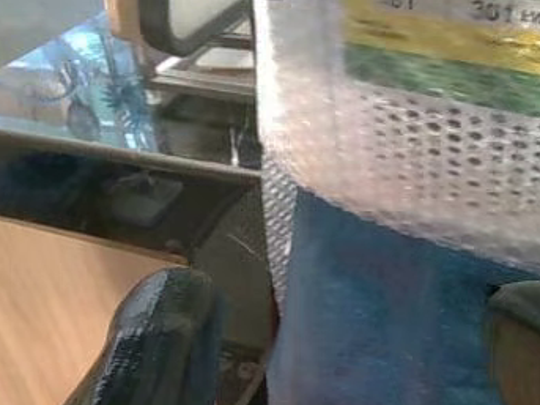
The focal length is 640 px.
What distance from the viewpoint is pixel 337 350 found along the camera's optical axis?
1.167 feet

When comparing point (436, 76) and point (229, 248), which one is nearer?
point (436, 76)

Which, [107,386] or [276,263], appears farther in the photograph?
[276,263]

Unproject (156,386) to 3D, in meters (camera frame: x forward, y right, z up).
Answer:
(0.068, -0.012, -0.020)

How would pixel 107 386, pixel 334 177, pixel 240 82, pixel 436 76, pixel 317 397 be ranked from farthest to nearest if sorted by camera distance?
pixel 240 82 → pixel 317 397 → pixel 334 177 → pixel 436 76 → pixel 107 386

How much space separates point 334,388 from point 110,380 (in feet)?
1.05

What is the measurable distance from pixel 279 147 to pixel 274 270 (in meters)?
0.17

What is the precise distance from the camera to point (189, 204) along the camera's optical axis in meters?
0.51

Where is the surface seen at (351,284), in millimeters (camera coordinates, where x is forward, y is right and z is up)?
(322, 42, -42)

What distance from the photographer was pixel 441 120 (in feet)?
0.70

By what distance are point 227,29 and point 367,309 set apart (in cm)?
26.4

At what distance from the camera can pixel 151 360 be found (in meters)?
0.07

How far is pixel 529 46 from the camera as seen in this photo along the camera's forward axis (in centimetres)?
17.9

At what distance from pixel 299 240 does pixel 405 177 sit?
0.13 metres

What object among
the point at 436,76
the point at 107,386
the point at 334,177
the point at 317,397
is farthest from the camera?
the point at 317,397

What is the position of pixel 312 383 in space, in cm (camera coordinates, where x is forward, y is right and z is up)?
(39.1, 2.6, -11.3)

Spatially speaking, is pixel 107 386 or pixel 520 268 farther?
pixel 520 268

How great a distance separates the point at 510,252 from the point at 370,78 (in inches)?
3.17

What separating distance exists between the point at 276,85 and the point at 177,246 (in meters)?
0.30

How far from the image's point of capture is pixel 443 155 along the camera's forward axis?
0.22 metres

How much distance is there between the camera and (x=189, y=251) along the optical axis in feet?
1.80

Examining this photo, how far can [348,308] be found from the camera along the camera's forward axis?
1.092ft

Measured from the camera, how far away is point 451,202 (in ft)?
0.76
